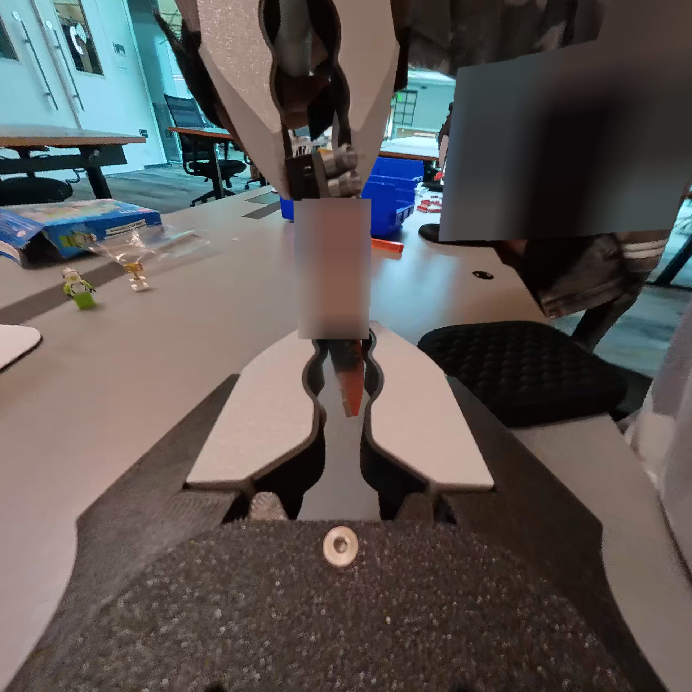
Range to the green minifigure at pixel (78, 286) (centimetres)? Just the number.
31.3
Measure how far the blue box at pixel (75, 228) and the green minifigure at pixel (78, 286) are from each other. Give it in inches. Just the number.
6.7
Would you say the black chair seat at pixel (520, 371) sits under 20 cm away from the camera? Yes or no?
No
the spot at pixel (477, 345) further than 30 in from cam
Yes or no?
No
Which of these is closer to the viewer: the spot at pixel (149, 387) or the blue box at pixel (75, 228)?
spot at pixel (149, 387)
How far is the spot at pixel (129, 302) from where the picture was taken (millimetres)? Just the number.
341
